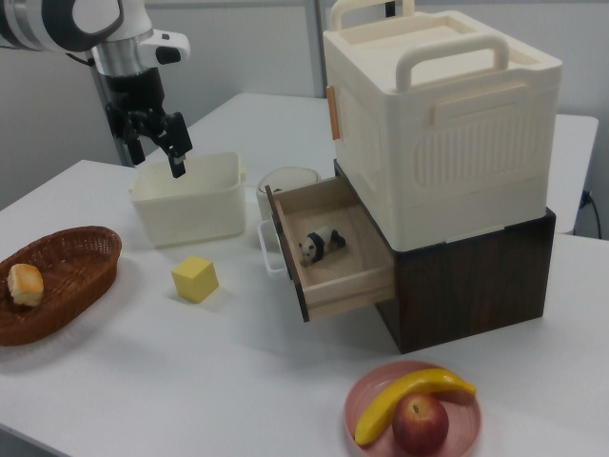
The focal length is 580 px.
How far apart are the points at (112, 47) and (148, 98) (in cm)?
8.6
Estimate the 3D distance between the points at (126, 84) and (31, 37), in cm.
14.1
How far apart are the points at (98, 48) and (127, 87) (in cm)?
6.2
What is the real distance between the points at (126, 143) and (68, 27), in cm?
26.5
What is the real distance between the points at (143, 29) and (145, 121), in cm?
13.4
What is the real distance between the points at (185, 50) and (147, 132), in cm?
13.6
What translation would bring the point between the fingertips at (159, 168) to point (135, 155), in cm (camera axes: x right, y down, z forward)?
-4.0, -2.2, 0.9
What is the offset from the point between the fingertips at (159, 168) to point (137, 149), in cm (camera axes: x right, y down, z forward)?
-3.7, -3.1, 0.9
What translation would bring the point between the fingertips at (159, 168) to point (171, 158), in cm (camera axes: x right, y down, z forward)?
3.1, -1.0, -5.1
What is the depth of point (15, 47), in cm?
72.4
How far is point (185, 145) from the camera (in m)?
0.853
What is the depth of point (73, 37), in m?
0.674
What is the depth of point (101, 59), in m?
0.775
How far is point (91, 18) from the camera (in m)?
0.680
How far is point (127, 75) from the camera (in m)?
0.796
